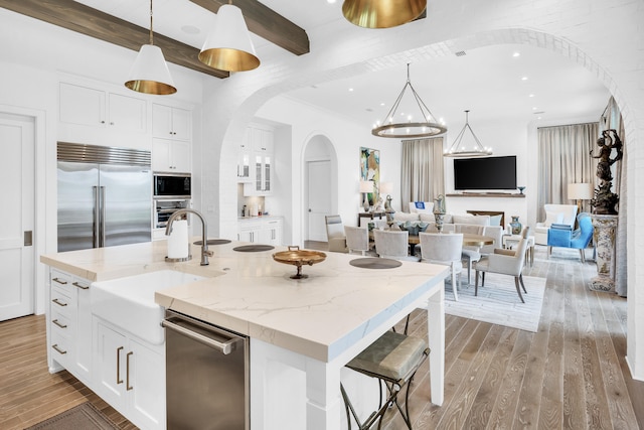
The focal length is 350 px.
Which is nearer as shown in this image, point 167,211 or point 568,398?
point 568,398

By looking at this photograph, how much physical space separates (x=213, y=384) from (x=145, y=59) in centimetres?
205

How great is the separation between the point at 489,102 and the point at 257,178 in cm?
498

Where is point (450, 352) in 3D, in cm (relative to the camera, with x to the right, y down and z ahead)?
(108, 116, 292)

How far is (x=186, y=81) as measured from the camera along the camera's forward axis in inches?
201

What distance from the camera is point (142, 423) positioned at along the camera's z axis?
5.75ft

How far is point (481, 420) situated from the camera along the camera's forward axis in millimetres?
2039

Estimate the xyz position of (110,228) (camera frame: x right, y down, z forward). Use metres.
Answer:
(-2.63, 0.16, 4.31)

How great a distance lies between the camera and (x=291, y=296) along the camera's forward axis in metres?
1.49

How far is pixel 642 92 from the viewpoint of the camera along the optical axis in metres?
2.38

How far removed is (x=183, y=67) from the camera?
4.95 m

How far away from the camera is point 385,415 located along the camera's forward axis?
6.84ft

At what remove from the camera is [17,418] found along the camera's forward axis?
2.08 m

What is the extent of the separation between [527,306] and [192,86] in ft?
17.7

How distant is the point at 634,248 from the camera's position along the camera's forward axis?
2.49 meters

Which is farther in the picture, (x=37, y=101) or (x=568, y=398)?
(x=37, y=101)

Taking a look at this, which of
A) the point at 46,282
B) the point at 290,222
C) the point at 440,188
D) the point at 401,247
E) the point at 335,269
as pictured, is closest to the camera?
the point at 335,269

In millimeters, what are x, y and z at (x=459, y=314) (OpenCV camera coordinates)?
(1508, 1094, 3816)

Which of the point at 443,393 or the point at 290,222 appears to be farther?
the point at 290,222

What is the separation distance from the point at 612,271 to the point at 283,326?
5421mm

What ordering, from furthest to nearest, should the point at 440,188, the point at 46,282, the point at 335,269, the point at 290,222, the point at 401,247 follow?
the point at 440,188
the point at 290,222
the point at 401,247
the point at 46,282
the point at 335,269

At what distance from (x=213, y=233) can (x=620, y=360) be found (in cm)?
481

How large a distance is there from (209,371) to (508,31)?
3320 mm
